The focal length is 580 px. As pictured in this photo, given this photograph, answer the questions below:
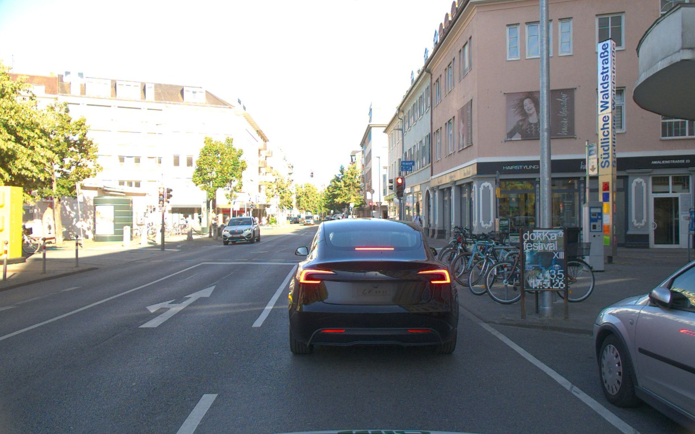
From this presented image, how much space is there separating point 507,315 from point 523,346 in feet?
6.23

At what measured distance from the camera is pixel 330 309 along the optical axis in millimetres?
5691

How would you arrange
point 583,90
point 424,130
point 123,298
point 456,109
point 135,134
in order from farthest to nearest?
point 135,134
point 424,130
point 456,109
point 583,90
point 123,298

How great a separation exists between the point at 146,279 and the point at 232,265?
3.71 metres

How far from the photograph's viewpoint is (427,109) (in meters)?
41.6

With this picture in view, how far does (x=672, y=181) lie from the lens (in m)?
24.9

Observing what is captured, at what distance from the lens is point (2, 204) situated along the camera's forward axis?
1894 cm

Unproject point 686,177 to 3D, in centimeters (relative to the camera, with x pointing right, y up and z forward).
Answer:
(1425, 149, 2499)

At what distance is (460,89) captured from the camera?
31049mm

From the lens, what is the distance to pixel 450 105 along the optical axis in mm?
33584

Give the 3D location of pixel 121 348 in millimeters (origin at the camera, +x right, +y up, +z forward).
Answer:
(-2691, -1490, 6788)

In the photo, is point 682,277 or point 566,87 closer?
point 682,277

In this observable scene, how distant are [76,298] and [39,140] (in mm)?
12251

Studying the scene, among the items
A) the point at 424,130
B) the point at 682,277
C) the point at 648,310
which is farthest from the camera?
the point at 424,130

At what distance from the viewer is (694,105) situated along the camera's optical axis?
12770 mm

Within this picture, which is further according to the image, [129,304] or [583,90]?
[583,90]

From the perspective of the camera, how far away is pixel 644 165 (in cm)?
2510

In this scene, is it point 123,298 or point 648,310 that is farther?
point 123,298

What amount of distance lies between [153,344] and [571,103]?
927 inches

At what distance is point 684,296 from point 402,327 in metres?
2.49

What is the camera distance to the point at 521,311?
29.8 feet

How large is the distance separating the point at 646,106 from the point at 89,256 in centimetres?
2098

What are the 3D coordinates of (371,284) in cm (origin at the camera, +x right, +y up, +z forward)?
(18, -66, 572)
